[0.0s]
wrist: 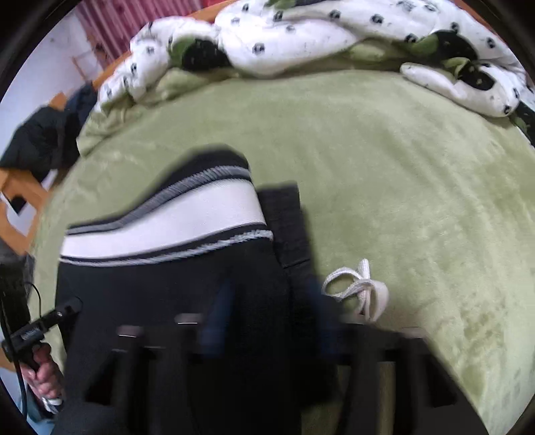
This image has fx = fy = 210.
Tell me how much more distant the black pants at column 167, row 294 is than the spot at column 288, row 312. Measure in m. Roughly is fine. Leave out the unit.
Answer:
0.03
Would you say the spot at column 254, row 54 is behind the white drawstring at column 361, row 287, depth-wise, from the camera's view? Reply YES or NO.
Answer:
YES
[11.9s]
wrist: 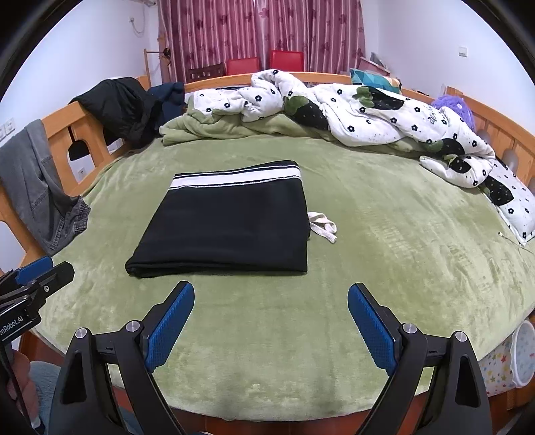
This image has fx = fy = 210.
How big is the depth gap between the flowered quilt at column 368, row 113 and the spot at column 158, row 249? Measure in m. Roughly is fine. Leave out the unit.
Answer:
0.31
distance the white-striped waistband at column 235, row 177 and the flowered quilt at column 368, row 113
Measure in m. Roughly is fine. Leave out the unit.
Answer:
0.59
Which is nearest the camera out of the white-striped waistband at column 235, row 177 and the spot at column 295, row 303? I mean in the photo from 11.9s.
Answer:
spot at column 295, row 303
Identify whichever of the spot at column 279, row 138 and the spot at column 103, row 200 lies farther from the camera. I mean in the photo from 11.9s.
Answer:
spot at column 279, row 138
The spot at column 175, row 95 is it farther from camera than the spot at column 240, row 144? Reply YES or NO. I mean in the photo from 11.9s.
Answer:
YES
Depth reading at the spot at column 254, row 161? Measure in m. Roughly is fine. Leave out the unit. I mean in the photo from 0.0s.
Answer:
0.23
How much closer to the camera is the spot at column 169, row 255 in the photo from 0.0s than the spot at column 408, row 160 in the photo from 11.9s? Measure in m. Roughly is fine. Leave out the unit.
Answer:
0.49
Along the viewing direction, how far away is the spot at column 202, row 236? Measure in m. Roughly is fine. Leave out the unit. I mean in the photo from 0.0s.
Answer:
0.14
